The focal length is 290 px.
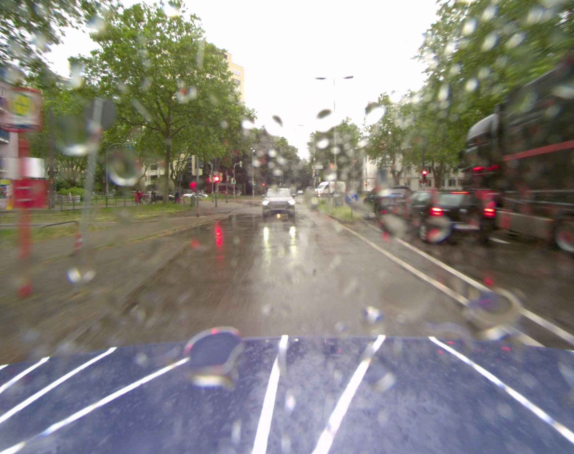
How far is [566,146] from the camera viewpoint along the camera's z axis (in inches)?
224

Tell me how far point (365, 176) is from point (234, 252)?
6674 cm

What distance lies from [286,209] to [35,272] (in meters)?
11.0

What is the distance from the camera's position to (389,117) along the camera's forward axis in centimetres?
4744

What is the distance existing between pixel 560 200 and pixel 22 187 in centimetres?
977

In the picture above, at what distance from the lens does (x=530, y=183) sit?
6.71 m

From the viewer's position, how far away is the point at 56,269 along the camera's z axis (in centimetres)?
645

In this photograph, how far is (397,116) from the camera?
4877 cm

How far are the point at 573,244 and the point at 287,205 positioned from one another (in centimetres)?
1142

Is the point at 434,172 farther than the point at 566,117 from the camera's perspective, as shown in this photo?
Yes

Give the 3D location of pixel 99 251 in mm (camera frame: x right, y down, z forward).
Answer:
(-5209, 648, 8064)

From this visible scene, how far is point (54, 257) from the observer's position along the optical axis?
24.4 feet

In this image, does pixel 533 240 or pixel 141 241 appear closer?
pixel 533 240

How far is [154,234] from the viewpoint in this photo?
10.8 metres

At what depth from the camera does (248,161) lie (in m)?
62.7

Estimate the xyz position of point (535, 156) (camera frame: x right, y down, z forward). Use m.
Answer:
(5.88, -1.69, 6.67)

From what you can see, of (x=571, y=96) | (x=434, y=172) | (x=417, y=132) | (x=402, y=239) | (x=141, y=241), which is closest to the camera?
(x=571, y=96)

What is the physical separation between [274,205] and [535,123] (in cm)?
1127

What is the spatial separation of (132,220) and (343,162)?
199 feet

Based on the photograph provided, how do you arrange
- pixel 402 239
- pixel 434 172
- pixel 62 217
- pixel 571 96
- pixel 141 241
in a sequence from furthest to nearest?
pixel 434 172 > pixel 62 217 > pixel 141 241 > pixel 402 239 > pixel 571 96

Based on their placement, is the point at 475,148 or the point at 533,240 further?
the point at 475,148

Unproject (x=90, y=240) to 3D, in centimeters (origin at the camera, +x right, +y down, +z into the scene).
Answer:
(-682, 41, 1002)

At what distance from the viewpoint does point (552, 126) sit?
19.6ft
